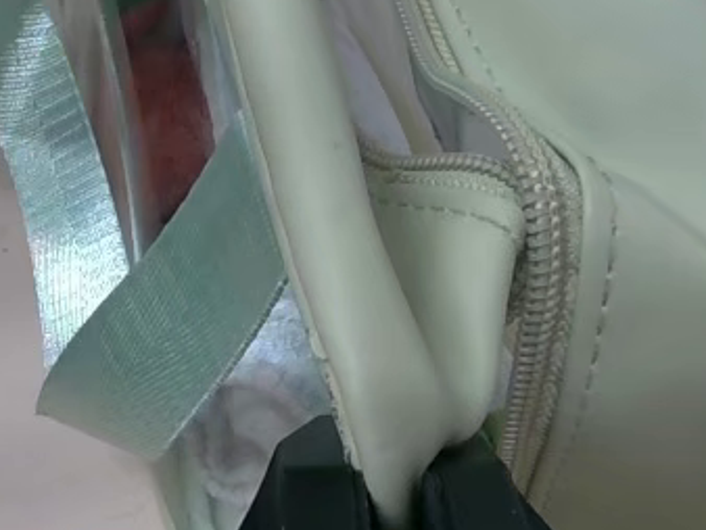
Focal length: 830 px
Tell me the depth offset from the pouch located at x=633, y=230 to the point at x=105, y=382. Use m. Reply in plain English.
Answer: Around 0.051 m, I think.
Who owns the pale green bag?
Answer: Can't tell from the photo.
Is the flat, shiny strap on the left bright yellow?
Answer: No, it's pale green.
Give me the depth of the point at x=425, y=391. Use m. Reply in plain English.
Answer: The depth is 0.075 m.
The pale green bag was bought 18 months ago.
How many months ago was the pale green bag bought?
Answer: The pale green bag was bought 18 months ago.
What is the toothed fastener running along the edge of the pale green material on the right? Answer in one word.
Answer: Zipper
